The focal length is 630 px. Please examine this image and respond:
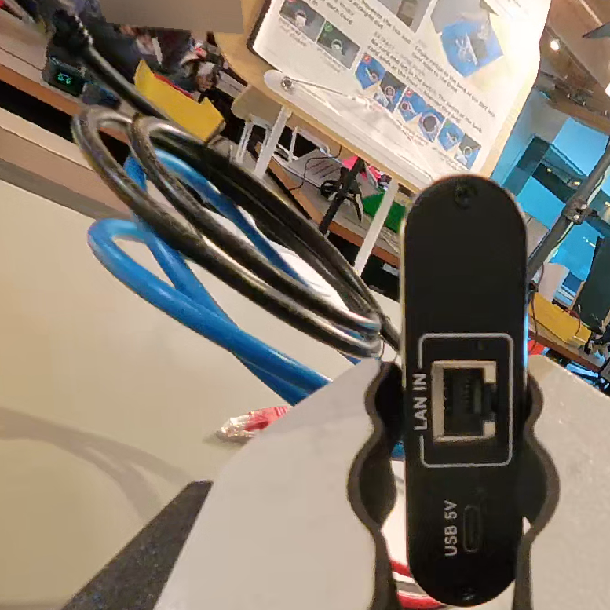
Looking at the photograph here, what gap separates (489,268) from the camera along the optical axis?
0.114 meters

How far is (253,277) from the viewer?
15.6 centimetres

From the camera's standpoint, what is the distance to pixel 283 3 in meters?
0.666

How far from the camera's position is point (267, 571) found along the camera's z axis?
7.7 centimetres

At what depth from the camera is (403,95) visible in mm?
723

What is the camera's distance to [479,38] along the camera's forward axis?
736mm
